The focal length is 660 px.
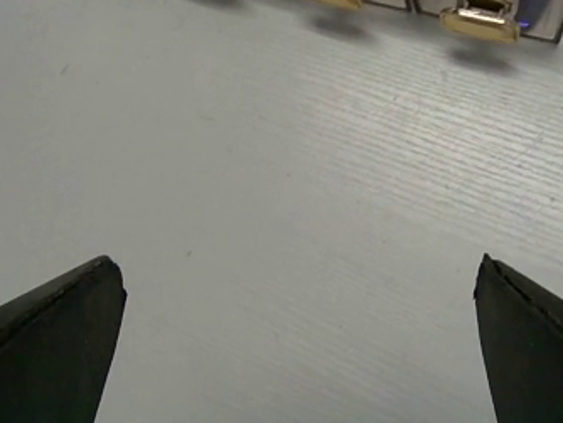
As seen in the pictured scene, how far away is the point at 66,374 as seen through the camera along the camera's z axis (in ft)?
0.40

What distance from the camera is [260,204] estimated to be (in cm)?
37.5

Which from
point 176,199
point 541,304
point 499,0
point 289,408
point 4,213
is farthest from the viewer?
point 4,213

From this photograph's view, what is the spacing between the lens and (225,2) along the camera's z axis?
15.64 inches

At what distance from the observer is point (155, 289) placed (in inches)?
15.25

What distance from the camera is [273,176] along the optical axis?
1.228 ft

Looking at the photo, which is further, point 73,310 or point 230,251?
point 230,251

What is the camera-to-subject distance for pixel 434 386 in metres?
0.34

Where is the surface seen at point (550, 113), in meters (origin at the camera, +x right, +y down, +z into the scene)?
(0.140, -0.051, 0.334)

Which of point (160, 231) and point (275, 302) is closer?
point (275, 302)

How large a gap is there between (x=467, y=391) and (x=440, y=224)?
0.282 ft

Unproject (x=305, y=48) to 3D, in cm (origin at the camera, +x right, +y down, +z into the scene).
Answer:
(1.4, -9.4, 37.8)

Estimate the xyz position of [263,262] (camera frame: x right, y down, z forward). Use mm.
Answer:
(-9, 28, 370)

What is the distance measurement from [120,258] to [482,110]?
0.22 meters

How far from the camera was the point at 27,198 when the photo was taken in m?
0.42

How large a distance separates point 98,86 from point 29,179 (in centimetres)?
7.2

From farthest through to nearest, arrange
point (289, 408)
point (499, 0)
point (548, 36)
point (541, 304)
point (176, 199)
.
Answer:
point (176, 199), point (289, 408), point (548, 36), point (499, 0), point (541, 304)

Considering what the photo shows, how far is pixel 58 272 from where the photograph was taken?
1.339 ft

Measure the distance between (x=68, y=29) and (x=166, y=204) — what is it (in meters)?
0.14

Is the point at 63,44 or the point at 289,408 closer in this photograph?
the point at 289,408

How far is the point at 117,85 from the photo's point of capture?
0.41 meters

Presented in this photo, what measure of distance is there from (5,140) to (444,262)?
284 mm

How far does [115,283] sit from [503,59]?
267 millimetres
